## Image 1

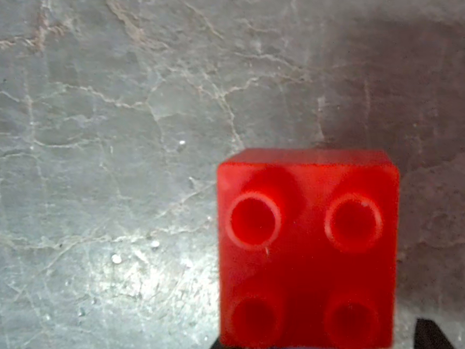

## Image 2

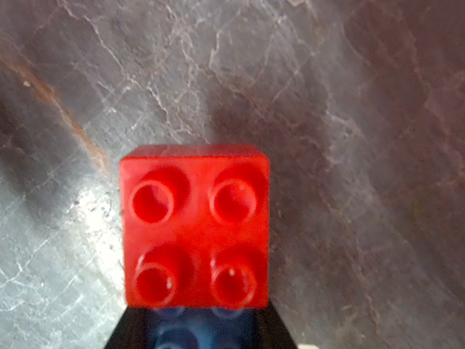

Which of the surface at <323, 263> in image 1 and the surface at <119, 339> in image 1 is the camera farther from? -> surface at <119, 339> in image 1
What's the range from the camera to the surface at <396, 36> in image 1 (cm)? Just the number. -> 10.4
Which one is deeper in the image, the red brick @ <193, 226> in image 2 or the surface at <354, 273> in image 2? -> surface at <354, 273> in image 2
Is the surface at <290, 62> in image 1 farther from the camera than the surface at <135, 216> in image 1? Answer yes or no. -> no
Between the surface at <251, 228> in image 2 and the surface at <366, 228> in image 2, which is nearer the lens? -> surface at <251, 228> in image 2
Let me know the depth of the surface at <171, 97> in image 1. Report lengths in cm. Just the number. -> 12.8
